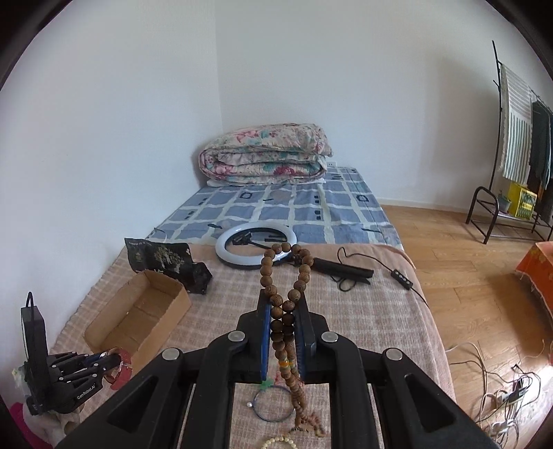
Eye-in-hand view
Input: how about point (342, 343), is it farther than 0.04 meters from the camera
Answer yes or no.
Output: Yes
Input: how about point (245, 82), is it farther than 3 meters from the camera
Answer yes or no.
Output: No
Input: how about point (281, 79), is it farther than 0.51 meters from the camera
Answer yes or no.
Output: Yes
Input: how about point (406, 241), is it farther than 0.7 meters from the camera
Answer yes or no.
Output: Yes
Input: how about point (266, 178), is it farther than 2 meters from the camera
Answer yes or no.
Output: No
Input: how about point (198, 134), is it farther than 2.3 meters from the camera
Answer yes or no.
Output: No
